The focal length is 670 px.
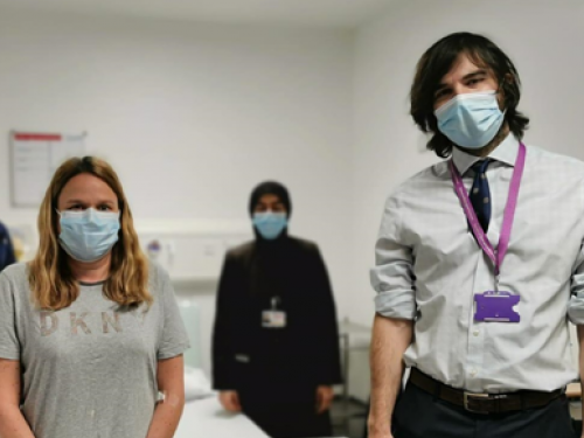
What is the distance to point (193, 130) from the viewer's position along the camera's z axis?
391 cm

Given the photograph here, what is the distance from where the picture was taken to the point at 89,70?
370cm

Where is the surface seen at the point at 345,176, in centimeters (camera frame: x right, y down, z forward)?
(33, -26, 422)

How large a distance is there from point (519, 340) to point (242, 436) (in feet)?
4.54

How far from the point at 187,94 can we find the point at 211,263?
3.28ft

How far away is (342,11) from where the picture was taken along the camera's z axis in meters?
3.84

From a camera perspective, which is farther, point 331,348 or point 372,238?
point 372,238

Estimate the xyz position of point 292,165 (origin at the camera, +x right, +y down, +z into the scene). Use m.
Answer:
(0.00, -0.33, 4.12)

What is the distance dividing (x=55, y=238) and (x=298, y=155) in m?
2.69

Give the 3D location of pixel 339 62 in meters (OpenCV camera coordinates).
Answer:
(0.29, -0.97, 4.18)

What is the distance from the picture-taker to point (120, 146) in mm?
3775

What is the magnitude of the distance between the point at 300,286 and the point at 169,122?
1461 mm

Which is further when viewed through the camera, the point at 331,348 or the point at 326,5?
the point at 326,5

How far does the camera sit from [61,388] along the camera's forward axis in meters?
1.44

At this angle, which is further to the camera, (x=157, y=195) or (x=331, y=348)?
(x=157, y=195)

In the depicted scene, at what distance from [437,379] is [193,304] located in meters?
2.14

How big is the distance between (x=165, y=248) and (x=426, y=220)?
2331 millimetres

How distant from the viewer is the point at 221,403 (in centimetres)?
292

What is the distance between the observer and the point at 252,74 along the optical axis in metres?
4.01

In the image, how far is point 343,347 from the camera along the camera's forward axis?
374 centimetres

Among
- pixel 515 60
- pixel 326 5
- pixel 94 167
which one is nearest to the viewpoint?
pixel 94 167

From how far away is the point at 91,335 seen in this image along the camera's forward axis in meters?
1.47

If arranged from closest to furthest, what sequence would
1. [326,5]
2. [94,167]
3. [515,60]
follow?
1. [94,167]
2. [515,60]
3. [326,5]
